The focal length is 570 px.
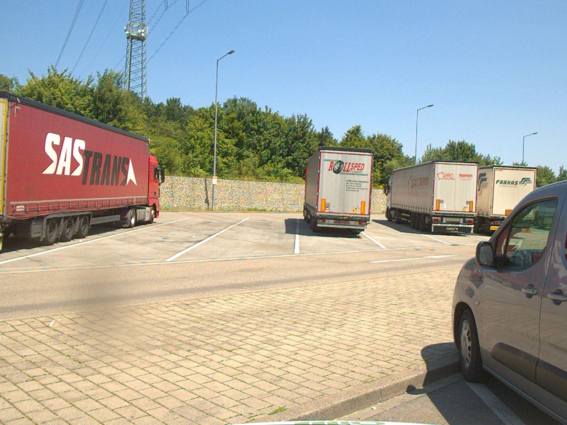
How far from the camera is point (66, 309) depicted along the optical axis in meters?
8.10

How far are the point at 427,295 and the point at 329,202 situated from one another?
1741 centimetres

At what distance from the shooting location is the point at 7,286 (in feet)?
34.0

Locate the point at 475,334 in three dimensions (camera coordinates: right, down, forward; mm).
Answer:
(1744, 1055, 5124)

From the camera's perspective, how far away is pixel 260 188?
52869 mm

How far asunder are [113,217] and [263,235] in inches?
252

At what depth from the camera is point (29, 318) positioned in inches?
261

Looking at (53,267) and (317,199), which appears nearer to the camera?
(53,267)

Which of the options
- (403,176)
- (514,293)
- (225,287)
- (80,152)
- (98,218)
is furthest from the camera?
(403,176)

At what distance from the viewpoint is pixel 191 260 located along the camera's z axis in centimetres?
1620

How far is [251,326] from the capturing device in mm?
6705

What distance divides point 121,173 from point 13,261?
10176 millimetres

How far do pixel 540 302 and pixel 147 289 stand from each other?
298 inches

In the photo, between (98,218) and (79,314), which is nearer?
(79,314)

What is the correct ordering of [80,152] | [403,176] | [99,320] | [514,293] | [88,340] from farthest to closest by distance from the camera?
[403,176] → [80,152] → [99,320] → [88,340] → [514,293]

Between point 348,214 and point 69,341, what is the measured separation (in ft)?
70.6

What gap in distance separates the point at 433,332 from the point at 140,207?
78.9 ft

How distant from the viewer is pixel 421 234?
30736mm

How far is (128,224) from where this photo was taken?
2584 centimetres

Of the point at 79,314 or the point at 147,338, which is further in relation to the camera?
the point at 79,314

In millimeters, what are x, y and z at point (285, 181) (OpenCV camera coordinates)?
(192, -2963, 57343)

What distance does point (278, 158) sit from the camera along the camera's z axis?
190 feet

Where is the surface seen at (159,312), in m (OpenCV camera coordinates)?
(-1.57, 1.21, 7.37)
